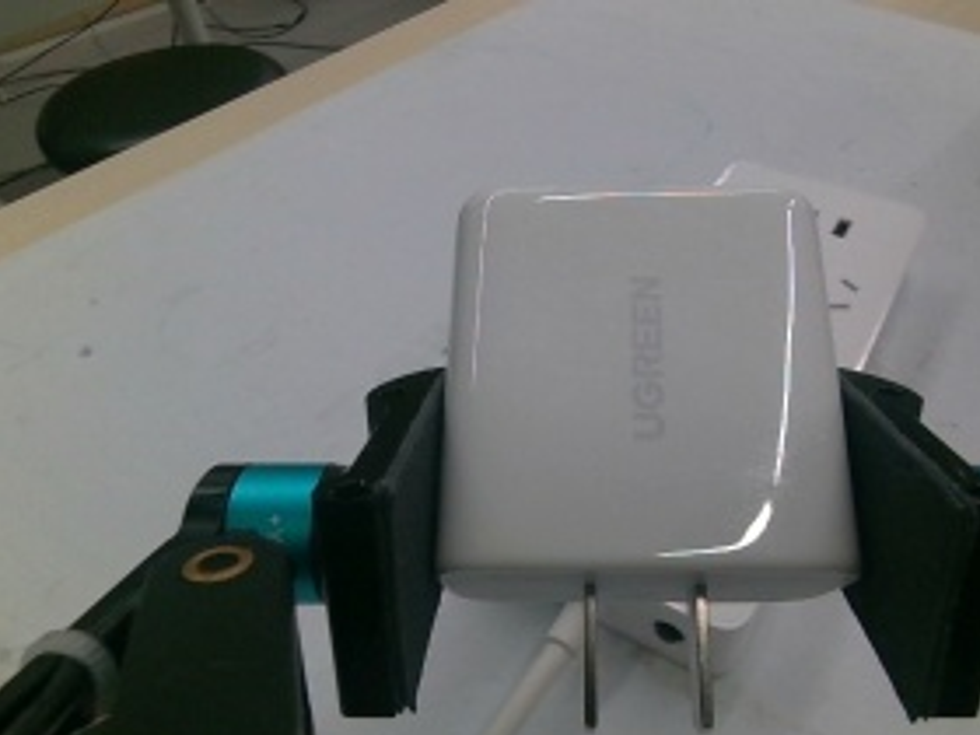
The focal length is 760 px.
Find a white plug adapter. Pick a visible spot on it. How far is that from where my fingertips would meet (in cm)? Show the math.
Where the fingertips would meet: at (632, 470), depth ~ 11.4 cm
White plug adapter: at (645, 481), depth ~ 8.4 cm
Forward = object depth - fingertip depth = 8.4 - 11.4 = -3.0 cm
Right of the fingertips ~ -0.1 cm
Down from the fingertips ~ -0.1 cm
Straight-line distance = sqrt(forward**2 + right**2 + down**2) = sqrt((-3.0)**2 + (-0.1)**2 + (-0.1)**2) = 3.0 cm
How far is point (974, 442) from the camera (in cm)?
27.0
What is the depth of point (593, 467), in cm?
8.5
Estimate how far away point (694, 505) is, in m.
0.083
